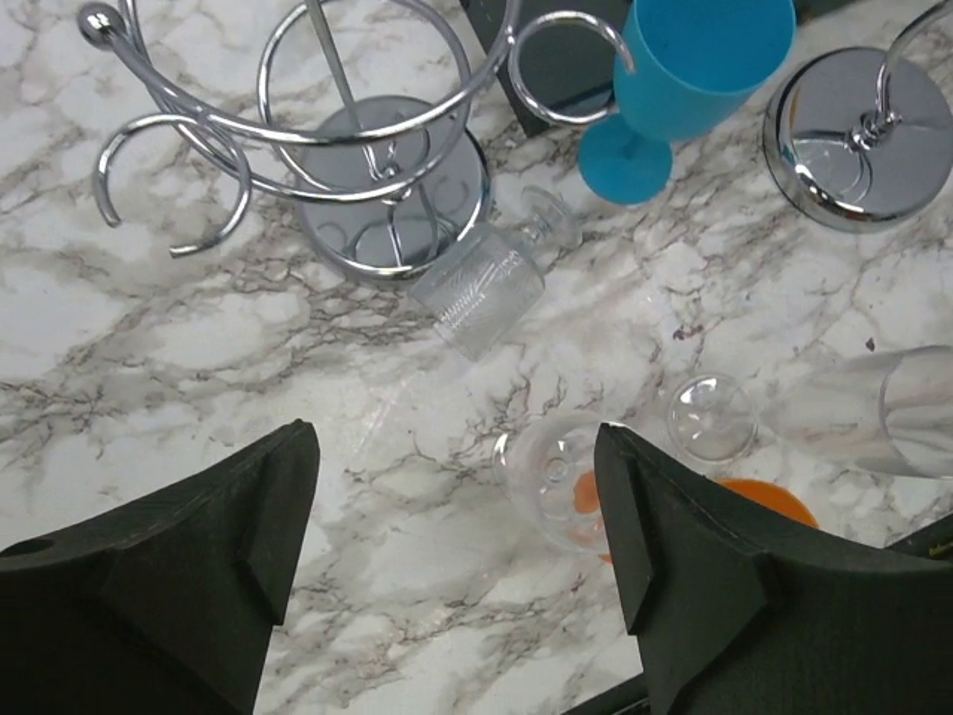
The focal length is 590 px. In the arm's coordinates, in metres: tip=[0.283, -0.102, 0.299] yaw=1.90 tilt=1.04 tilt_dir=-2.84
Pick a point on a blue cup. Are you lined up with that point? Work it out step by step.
Blue cup: pixel (703, 52)
Where the gripper would land if lowered vertically: (452, 453)
Offset right in the image ≈ 0.149 m
Offset up in the image ≈ 0.239 m
Image right, in the arm's axes = (cos(yaw), sin(yaw)) = (cos(1.90), sin(1.90)) = (-0.323, 0.946)
Image up, in the arm's axes = (-sin(yaw), cos(yaw)) = (-0.946, -0.323)
Move = offset right × image right + offset up × image up = 0.149 × (-0.323, 0.946) + 0.239 × (-0.946, -0.323) = (-0.274, 0.064) m
Target = tip + move = (0.283, -0.102) + (-0.274, 0.064) = (0.009, -0.038) m
Length of the move = √((-0.274)² + 0.064²) = 0.281 m
Lined up (within 0.02 m)? 0.281 ≥ 0.02, so no
